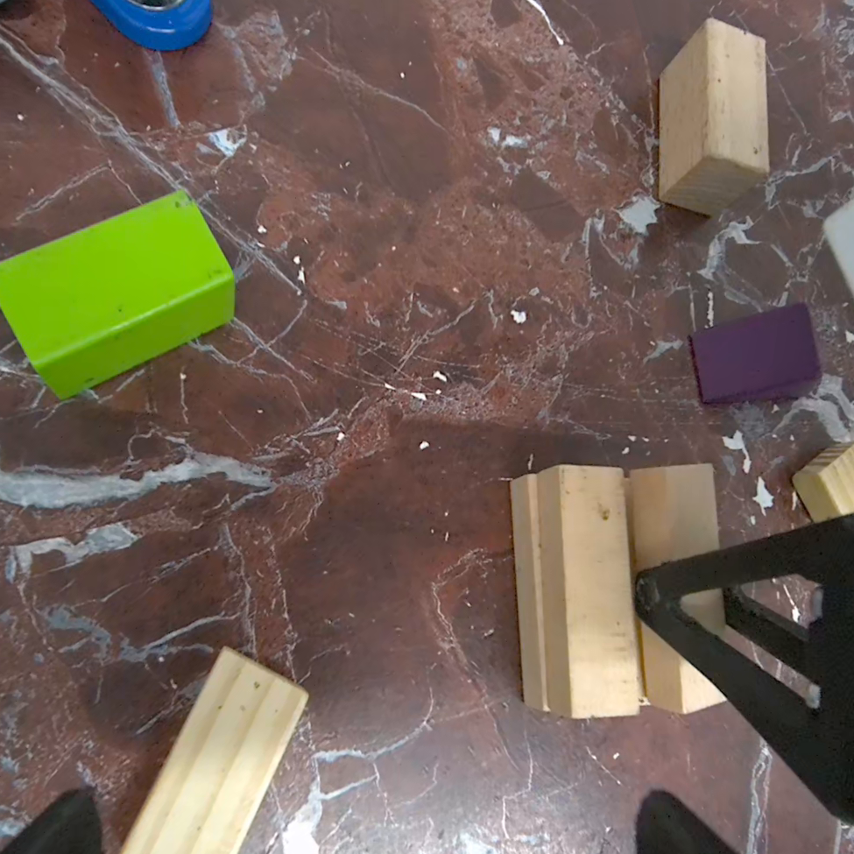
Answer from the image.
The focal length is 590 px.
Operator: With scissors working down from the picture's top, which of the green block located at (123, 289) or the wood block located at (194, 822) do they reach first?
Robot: the green block
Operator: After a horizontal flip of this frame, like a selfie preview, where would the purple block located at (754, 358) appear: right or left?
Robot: left
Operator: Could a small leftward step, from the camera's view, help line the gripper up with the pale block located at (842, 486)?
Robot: no
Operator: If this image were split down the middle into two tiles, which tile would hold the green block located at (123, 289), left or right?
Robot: left
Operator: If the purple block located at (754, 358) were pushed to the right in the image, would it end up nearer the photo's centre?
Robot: no
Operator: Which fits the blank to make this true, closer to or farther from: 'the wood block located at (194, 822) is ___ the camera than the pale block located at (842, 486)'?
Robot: closer to
